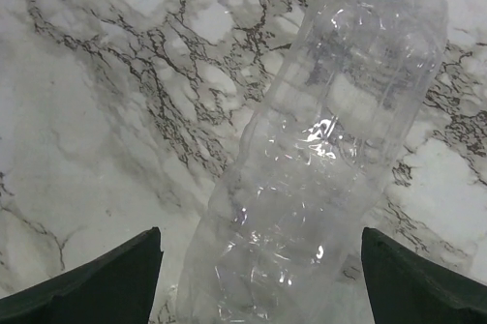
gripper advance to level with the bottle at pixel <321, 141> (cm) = 7
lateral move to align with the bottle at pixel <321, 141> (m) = right by 0.03
